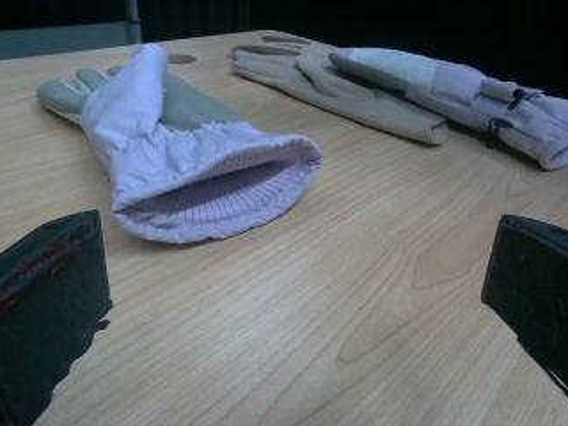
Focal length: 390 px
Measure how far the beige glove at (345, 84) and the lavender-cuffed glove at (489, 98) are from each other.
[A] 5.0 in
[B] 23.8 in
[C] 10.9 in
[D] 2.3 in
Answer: A
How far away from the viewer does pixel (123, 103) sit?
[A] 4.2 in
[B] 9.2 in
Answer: B
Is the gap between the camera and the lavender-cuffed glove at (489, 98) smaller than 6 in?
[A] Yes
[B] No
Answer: B
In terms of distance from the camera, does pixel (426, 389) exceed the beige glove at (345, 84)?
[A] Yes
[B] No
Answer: B
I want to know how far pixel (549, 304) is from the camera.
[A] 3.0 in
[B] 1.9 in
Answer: A
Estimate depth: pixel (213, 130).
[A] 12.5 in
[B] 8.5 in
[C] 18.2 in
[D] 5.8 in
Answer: B
